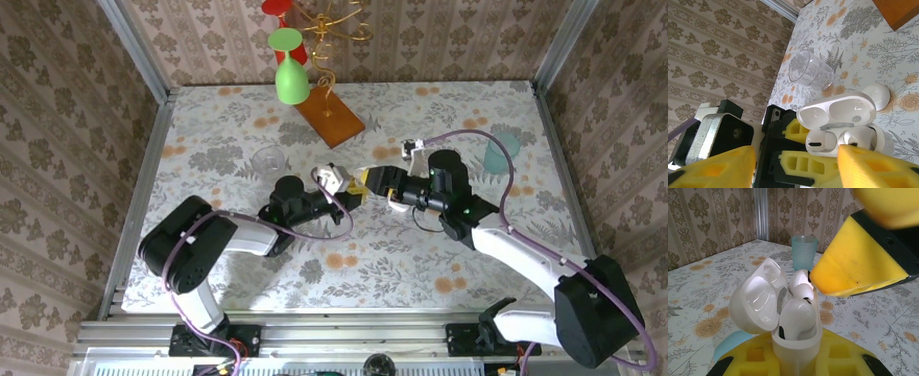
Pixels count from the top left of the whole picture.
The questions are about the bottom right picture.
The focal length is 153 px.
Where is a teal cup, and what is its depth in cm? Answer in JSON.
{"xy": [804, 253], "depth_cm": 43.1}
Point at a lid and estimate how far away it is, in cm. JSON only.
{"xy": [756, 301], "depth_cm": 6.1}
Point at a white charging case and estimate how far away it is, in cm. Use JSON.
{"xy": [795, 343], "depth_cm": 5.6}
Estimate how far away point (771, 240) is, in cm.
78.1
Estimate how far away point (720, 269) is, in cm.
46.1
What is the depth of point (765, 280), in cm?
7.7
